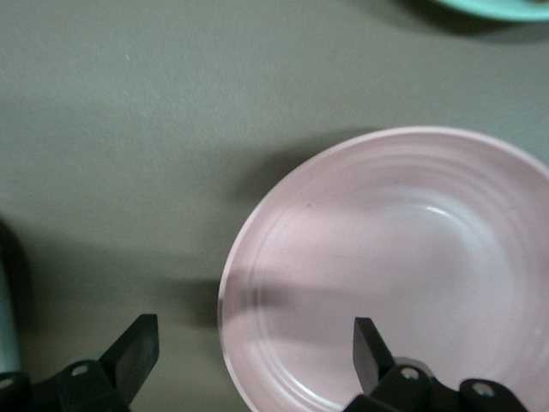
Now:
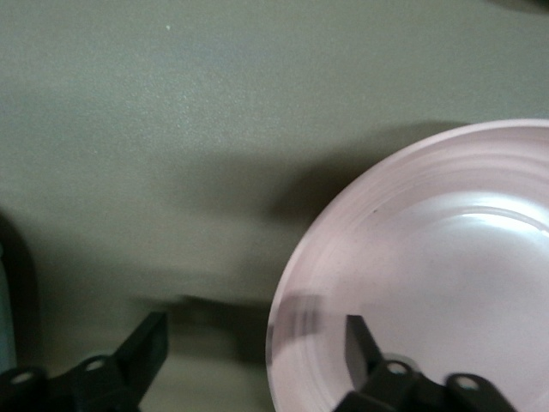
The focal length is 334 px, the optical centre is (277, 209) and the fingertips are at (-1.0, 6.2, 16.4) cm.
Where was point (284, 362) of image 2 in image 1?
[237, 332]
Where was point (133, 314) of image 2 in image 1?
[113, 298]
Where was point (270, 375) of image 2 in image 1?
[224, 342]
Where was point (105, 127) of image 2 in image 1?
[89, 132]
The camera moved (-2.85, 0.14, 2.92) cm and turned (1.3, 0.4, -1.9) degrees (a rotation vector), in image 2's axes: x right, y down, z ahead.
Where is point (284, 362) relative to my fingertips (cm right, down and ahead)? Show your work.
In image 1: (237, 332)
Lens distortion: small
With the camera's turn undone = (237, 332) rotated by (-1.3, -0.4, 1.9) degrees = (230, 339)
Parallax in x = 230 - 284 = -54 px
Pixels from centre = 230 - 277 = -47 px
Depth = (focal length × move right - pixels from centre × move ahead) / parallax = (334 × (-2.85) - (-47) × 2.92) / (-54) = (-951.9 - (-137.24)) / (-54) = -814.66 / (-54) = 15.1 cm
Right of the camera = (x - centre x) × depth / focal length = (284 - 277) × 15.1 / 334 = 0.3 cm
Down from the camera = (y - centre y) × depth / focal length = (362 - 209) × 15.1 / 334 = 6.9 cm
From the fingertips = (right, down, depth) - fingertips = (0.3, 6.9, 15.1) - (-1.0, 6.2, 16.4) = (1.3, 0.7, -1.3) cm
Between the fingers? yes
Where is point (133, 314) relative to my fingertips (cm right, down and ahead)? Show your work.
In image 1: (113, 298)
Lens distortion: small
With the camera's turn undone = (113, 298) rotated by (-1.3, -0.4, 1.9) degrees = (106, 301)
Parallax in x = 106 - 133 = -27 px
Pixels from centre = 106 - 277 = -171 px
Depth = (focal length × move right - pixels from centre × move ahead) / parallax = (334 × (-2.85) - (-171) × 2.92) / (-27) = (-951.9 - (-499.32)) / (-27) = -452.58 / (-27) = 16.8 cm
Right of the camera = (x - centre x) × depth / focal length = (133 - 277) × 16.8 / 334 = -7.2 cm
Down from the camera = (y - centre y) × depth / focal length = (314 - 209) × 16.8 / 334 = 5.3 cm
From the fingertips = (right, down, depth) - fingertips = (-7.2, 5.3, 16.8) - (-1.0, 6.2, 16.4) = (-6.2, -0.9, 0.4) cm
Between the fingers? no
